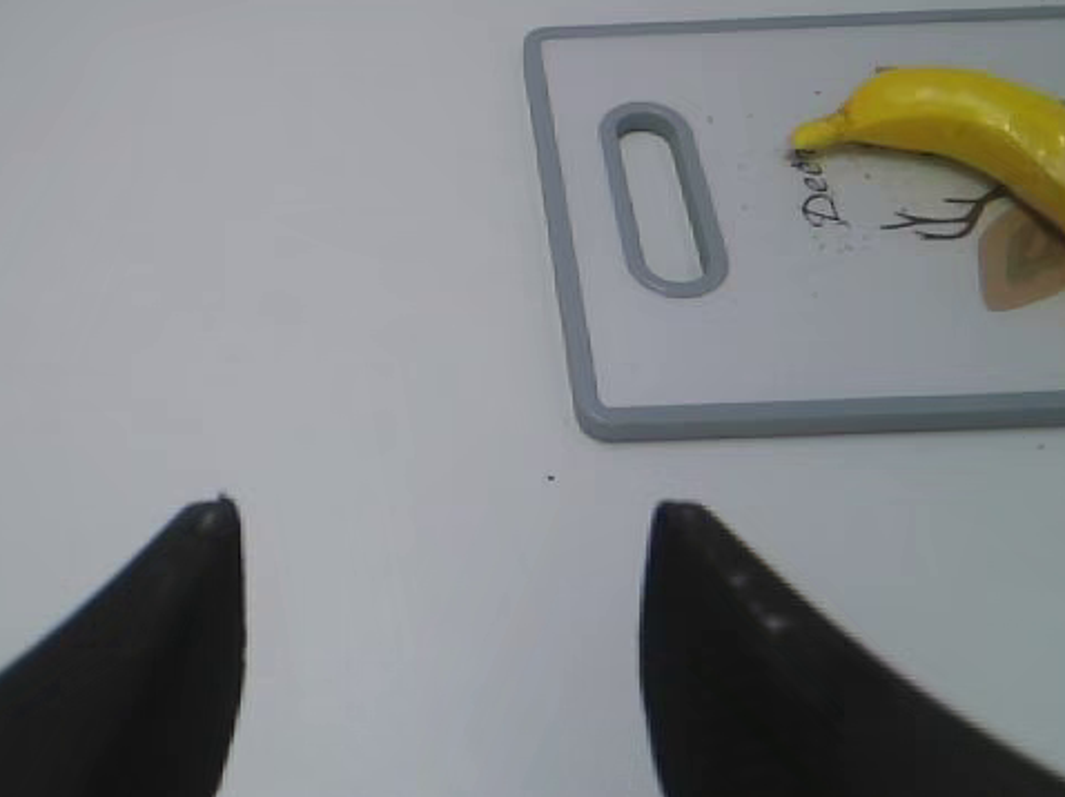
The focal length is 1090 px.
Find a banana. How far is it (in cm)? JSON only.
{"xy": [992, 125], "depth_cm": 43.8}
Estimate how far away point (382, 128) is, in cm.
49.3
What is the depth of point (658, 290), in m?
0.423
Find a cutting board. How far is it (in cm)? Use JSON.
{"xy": [858, 288], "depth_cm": 42.2}
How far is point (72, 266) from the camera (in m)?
0.444
